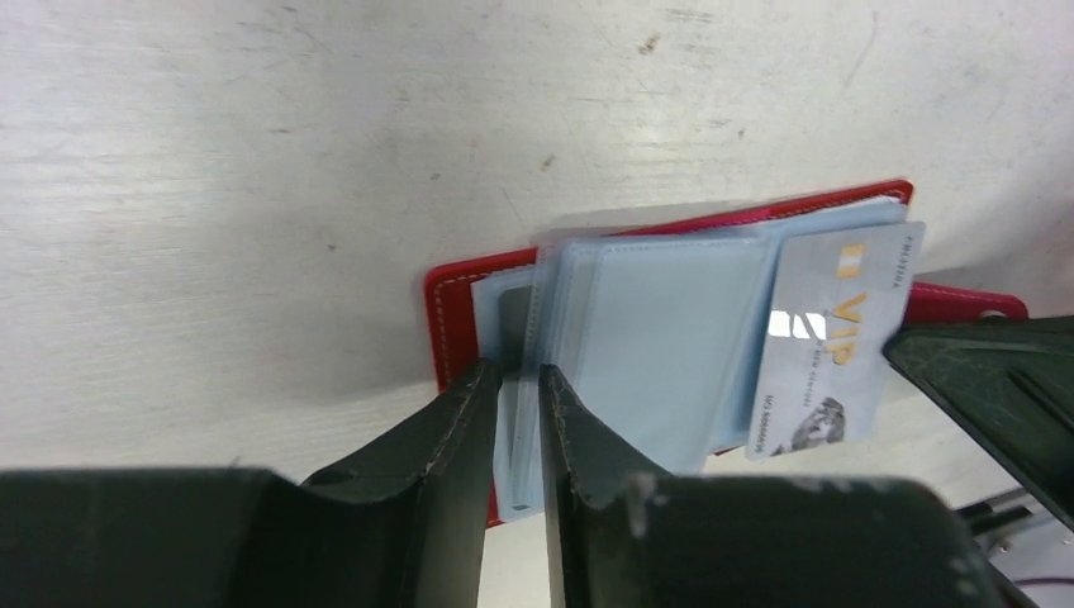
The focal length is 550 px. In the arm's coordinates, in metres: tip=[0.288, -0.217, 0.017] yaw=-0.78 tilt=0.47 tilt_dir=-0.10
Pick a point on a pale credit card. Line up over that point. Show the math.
Pale credit card: pixel (844, 272)
Spot straight below the gripper: (511, 366)
Error right in the image: about 0.111 m
Error up in the image: about 0.009 m
Image right, in the arm's axes = (cos(yaw), sin(yaw)) = (cos(-0.78), sin(-0.78)) = (0.711, -0.703)
Image up, in the arm's axes = (-sin(yaw), cos(yaw)) = (0.703, 0.711)
Move = error right * image right + error up * image up = 0.111 * (0.711, -0.703) + 0.009 * (0.703, 0.711) = (0.085, -0.072) m
New position = tip + move = (0.288, -0.217) + (0.085, -0.072) = (0.373, -0.289) m
Length of the move = sqrt(0.085^2 + (-0.072)^2) = 0.111 m
Already lined up (within 0.02 m)? 0.111 >= 0.02, so no
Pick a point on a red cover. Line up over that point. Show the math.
Red cover: pixel (941, 304)
Spot straight below the gripper: (511, 366)
Error right in the image: about 0.163 m
Error up in the image: about -0.012 m (measured parallel to the ground, though from here the point appears above the landing spot)
Image right, in the arm's axes = (cos(yaw), sin(yaw)) = (cos(-0.78), sin(-0.78)) = (0.711, -0.703)
Image up, in the arm's axes = (-sin(yaw), cos(yaw)) = (0.703, 0.711)
Move = error right * image right + error up * image up = 0.163 * (0.711, -0.703) + (-0.012) * (0.703, 0.711) = (0.107, -0.123) m
New position = tip + move = (0.288, -0.217) + (0.107, -0.123) = (0.395, -0.340) m
Length of the move = sqrt(0.107^2 + (-0.123)^2) = 0.163 m
Already lined up (within 0.02 m)? 0.163 >= 0.02, so no
